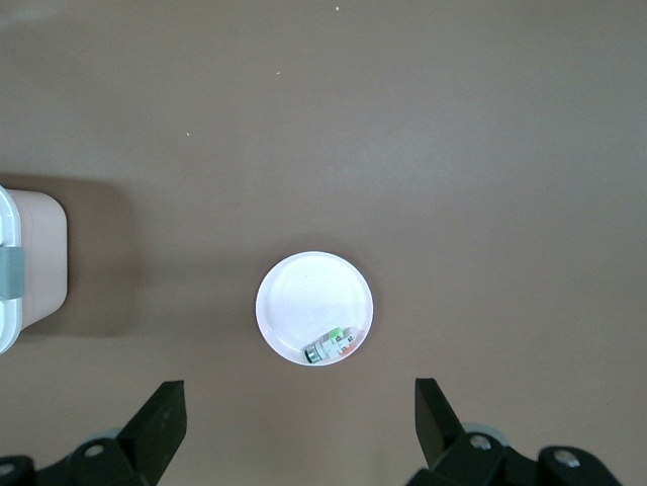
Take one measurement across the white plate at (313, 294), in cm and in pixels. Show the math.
Real span ≈ 18.3 cm
Edges: (273, 349), (354, 268)
Apparent span = √((354 − 273)² + (349 − 268)²) = 115 px
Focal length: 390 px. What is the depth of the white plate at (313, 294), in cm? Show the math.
Distance from the camera = focal length × real span ÷ apparent span = 390 × 18.3 ÷ 115 = 62.1 cm
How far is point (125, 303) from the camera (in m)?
0.638
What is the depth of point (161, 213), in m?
0.620
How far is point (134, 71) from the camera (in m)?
0.597
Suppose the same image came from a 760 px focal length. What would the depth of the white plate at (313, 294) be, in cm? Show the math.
Distance from the camera = focal length × real span ÷ apparent span = 760 × 18.3 ÷ 115 = 120.9 cm
